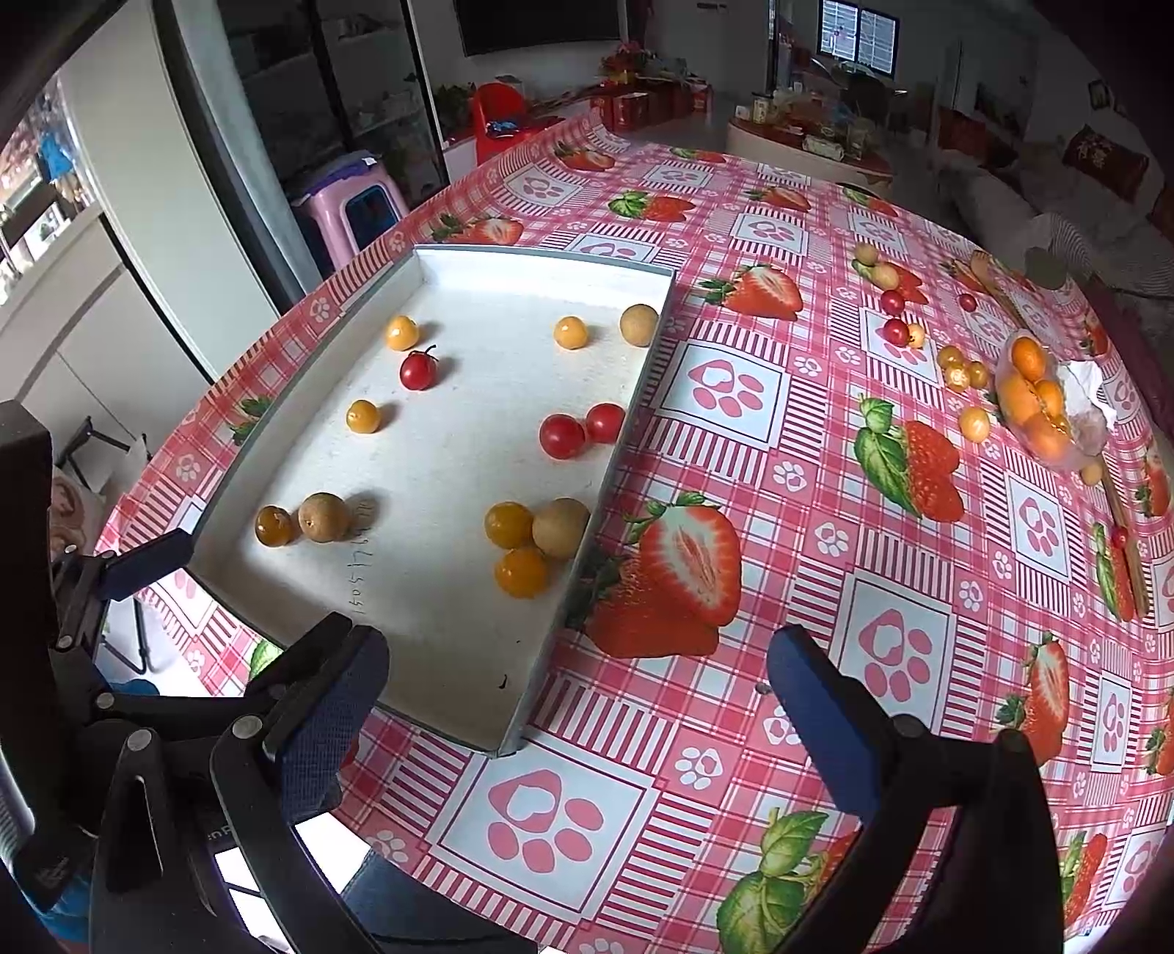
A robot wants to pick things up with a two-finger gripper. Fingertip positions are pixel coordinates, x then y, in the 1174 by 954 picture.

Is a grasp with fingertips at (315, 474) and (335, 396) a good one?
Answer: No

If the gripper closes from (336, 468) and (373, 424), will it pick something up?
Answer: No

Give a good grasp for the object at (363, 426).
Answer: [[354, 454], [378, 399]]

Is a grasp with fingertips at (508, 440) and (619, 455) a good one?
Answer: No

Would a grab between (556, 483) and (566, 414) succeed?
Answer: Yes

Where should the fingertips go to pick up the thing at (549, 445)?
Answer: [[560, 409], [565, 488]]

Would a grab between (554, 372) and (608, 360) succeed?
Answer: No

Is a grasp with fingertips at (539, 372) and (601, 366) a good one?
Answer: No

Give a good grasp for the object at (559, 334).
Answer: [[542, 341], [600, 338]]

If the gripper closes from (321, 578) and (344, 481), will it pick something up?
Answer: Yes

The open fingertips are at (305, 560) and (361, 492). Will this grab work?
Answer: Yes

